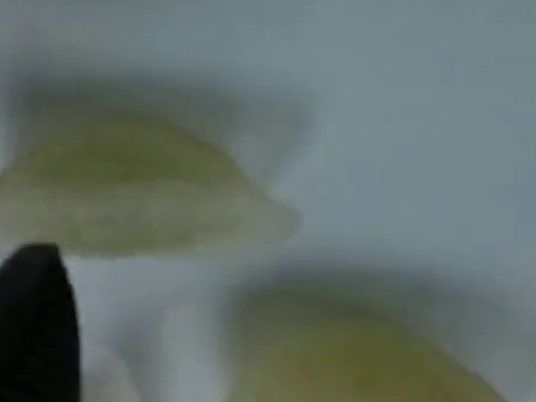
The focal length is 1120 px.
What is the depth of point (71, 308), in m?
0.111
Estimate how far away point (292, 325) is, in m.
0.169
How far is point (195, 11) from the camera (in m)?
0.155
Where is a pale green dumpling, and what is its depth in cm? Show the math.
Pixel: (121, 188)
Endpoints: (119, 121), (119, 257)
Size in the image = 257 - 121 = 136 px
True size ≈ 2.0 cm
Depth = focal length × true size / size in the image = 1120 × 2.0 / 136 = 16.5 cm
